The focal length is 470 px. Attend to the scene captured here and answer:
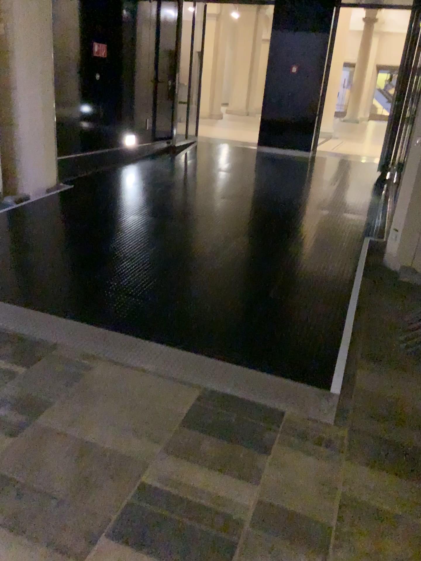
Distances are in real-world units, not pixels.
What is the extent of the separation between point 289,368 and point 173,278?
1298mm

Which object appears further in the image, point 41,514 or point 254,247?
point 254,247

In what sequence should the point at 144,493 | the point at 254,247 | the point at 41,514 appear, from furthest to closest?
the point at 254,247
the point at 144,493
the point at 41,514

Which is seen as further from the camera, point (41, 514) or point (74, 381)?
point (74, 381)

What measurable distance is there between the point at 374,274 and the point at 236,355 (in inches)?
84.7

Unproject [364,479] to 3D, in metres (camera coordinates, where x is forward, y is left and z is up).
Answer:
(1.98, -0.65, -0.87)

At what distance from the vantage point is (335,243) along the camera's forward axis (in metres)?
4.65

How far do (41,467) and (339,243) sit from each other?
358 cm

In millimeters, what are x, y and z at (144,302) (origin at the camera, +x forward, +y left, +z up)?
(3283, 457, -198)

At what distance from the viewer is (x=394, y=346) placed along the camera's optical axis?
3.08 meters

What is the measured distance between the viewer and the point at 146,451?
6.64 feet

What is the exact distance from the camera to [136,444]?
6.74ft

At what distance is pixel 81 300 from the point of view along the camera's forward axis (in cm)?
325

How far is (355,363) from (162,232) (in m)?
2.28

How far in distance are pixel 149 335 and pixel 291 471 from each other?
1268 mm

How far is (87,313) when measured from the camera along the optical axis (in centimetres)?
311

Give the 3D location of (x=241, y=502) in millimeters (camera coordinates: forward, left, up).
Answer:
(1812, -122, -884)

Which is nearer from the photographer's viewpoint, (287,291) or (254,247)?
(287,291)

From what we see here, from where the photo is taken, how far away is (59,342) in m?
2.79

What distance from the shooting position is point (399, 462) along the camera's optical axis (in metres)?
2.09

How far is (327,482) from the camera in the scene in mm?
1944

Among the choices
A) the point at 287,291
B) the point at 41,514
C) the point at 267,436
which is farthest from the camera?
the point at 287,291

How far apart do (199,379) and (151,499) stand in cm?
83
